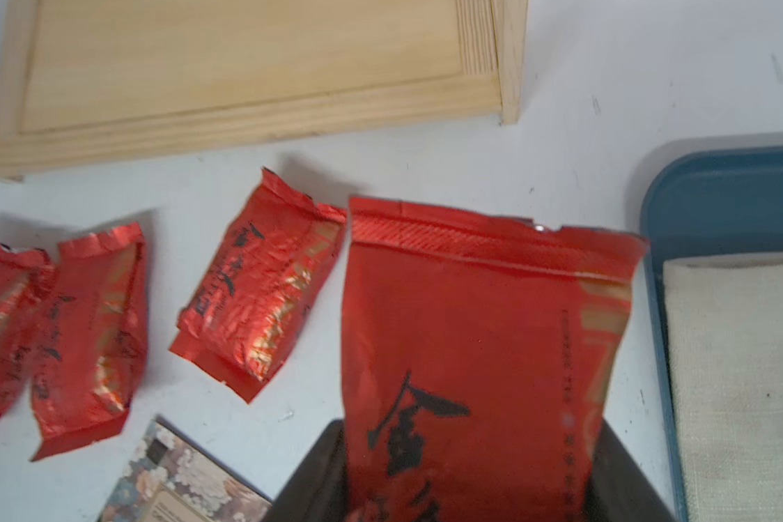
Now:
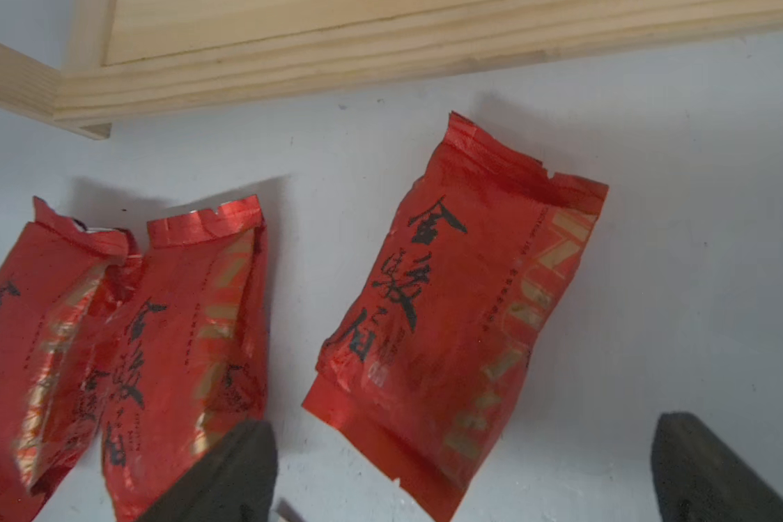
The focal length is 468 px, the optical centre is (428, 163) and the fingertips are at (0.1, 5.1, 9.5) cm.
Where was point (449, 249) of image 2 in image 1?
[253, 249]
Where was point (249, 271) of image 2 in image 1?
[132, 271]
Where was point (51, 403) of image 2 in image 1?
out of view
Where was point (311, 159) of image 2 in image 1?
[177, 196]
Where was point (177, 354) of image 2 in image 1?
[83, 325]
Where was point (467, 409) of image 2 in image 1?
[262, 337]
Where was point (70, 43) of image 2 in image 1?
out of view
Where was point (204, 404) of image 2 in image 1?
[103, 353]
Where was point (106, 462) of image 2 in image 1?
[34, 398]
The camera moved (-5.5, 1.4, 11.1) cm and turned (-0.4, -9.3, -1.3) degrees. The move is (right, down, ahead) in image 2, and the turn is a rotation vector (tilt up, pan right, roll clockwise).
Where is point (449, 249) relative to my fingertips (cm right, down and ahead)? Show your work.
In image 1: (253, 249)
Lens distortion: small
Corrected for the turn = (253, 249) rotated by (0.4, 9.3, 1.3) degrees = (334, 239)
Disparity in x = 334 - 449 = -115 px
Pixels from centre = 334 - 428 = -94 px
Depth = (focal length * move right - pixels from centre * move ahead) / disparity = (468 * (-5.5) - (-94) * 11.1) / (-115) = (-2574 - (-1043.4)) / (-115) = -1530.6 / (-115) = 13.3 cm
Right of the camera = (x - centre x) * depth / focal length = (449 - 428) * 13.3 / 468 = 0.6 cm
Down from the camera = (y - centre y) * depth / focal length = (249 - 163) * 13.3 / 468 = 2.4 cm
Offset = (right, down, depth) - fingertips = (0.6, 2.4, 13.3) - (0.1, 5.1, 9.5) = (0.5, -2.7, 3.8) cm
Would the fingertips close on that exact spot? no
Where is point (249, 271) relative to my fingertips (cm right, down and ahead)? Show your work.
In image 1: (132, 271)
Lens distortion: small
Corrected for the turn = (132, 271) rotated by (0.4, 9.3, 1.3) degrees = (227, 253)
Disparity in x = 227 - 249 = -22 px
Pixels from centre = 227 - 428 = -201 px
Depth = (focal length * move right - pixels from centre * move ahead) / disparity = (468 * (-5.5) - (-201) * 11.1) / (-22) = (-2574 - (-2231.1)) / (-22) = -342.9 / (-22) = 15.6 cm
Right of the camera: about -6.0 cm
Down from the camera: about 3.3 cm
Offset = (right, down, depth) - fingertips = (-6.0, 3.3, 15.6) - (0.1, 5.1, 9.5) = (-6.1, -1.8, 6.1) cm
Would the fingertips close on that exact spot? no
